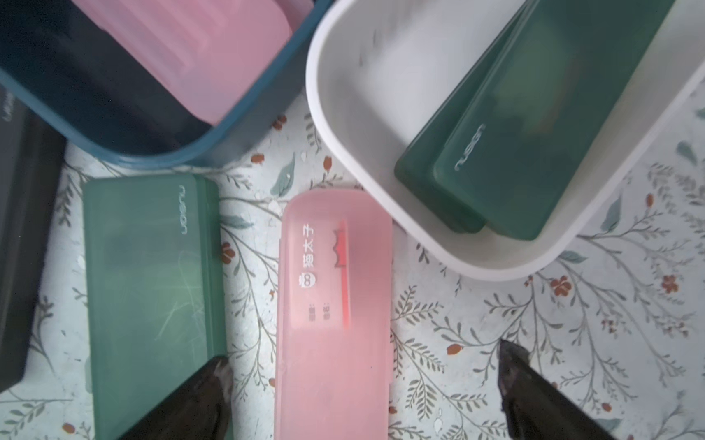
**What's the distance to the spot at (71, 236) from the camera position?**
198 mm

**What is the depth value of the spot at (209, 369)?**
88 mm

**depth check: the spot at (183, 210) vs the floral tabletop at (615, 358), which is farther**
the floral tabletop at (615, 358)

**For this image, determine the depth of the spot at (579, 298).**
206 mm

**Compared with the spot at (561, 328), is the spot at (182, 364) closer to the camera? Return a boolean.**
true

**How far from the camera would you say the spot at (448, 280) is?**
204 mm

